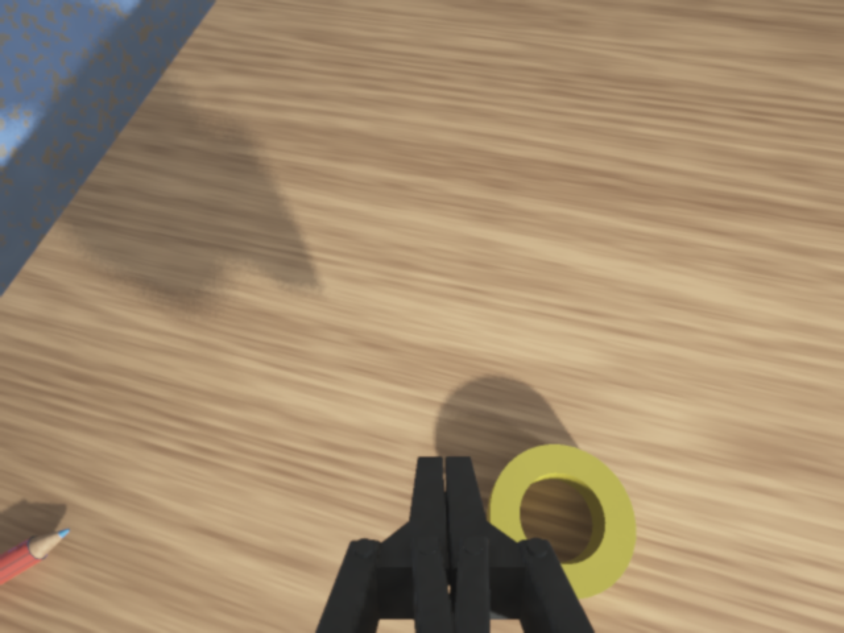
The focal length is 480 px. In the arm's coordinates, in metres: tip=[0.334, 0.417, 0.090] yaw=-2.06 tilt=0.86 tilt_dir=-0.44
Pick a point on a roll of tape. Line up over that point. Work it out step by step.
Roll of tape: at (599, 499)
Where the gripper would land, going straight down: (446, 497)
Gap right in the image ≈ 0.059 m
Gap up in the image ≈ -0.003 m
Image right, in the arm's axes = (cos(yaw), sin(yaw)) = (cos(-2.06), sin(-2.06)) = (-0.470, -0.883)
Image up, in the arm's axes = (-sin(yaw), cos(yaw)) = (0.883, -0.470)
Move = gap right × image right + gap up × image up = 0.059 × (-0.470, -0.883) + (-0.003) × (0.883, -0.470) = (-0.030, -0.051) m
Goal = tip + move = (0.334, 0.417) + (-0.030, -0.051) = (0.304, 0.366) m
Distance to move = √((-0.030)² + (-0.051)²) = 0.059 m
Lined up to begin with (within 0.02 m)? 0.059 ≥ 0.02, so no
